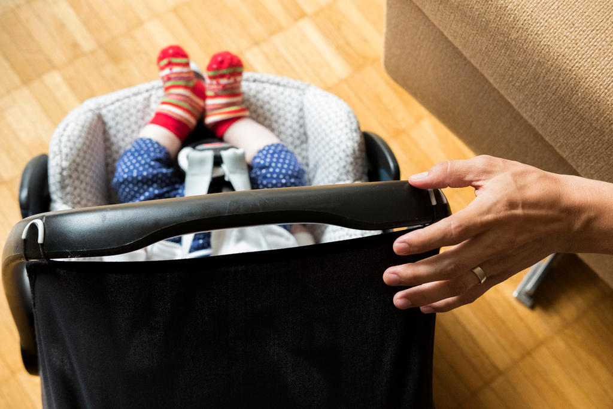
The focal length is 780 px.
Question: Could you tell me the width of the red striped sock at (178, 93)?
1: 0.7 cm
2: 1.3 cm
3: 2.4 cm
4: 4.5 cm
Answer: 4

